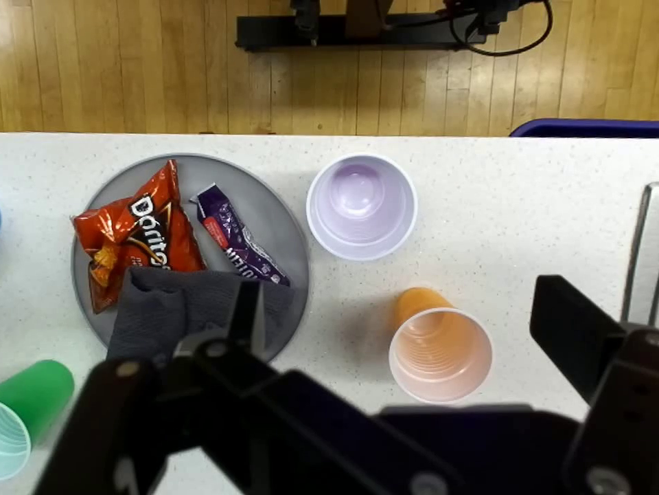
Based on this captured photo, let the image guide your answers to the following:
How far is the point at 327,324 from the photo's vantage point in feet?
1.863

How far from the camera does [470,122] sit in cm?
135.0

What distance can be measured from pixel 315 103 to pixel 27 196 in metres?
0.912

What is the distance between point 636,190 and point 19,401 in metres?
0.660

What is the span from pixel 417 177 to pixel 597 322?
41.1 centimetres

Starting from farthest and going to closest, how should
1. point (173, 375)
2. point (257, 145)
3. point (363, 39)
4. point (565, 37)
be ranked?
point (565, 37) → point (363, 39) → point (257, 145) → point (173, 375)

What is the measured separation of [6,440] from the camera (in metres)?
0.519

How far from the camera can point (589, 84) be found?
1.325 m

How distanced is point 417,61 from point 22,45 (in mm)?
1060

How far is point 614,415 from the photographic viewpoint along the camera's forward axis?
0.083 m

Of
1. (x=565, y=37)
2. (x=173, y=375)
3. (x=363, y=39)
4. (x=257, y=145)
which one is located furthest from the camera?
(x=565, y=37)

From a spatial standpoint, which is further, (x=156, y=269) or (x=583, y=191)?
(x=583, y=191)

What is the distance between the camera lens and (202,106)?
1340 millimetres

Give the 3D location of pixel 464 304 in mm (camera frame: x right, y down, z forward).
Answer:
(147, 62, 560)

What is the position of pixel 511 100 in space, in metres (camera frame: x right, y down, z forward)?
(0.474, -0.386, 1.335)

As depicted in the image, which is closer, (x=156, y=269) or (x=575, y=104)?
(x=156, y=269)

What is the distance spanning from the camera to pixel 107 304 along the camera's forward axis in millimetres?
510

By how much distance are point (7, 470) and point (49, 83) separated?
1167 millimetres

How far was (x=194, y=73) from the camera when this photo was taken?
4.333 ft

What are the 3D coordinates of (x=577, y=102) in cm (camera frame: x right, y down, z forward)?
(64.5, -37.7, 133.8)

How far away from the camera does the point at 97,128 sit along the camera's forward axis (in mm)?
1354

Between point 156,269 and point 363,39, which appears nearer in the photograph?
point 156,269

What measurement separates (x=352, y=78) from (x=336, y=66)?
2.12 inches
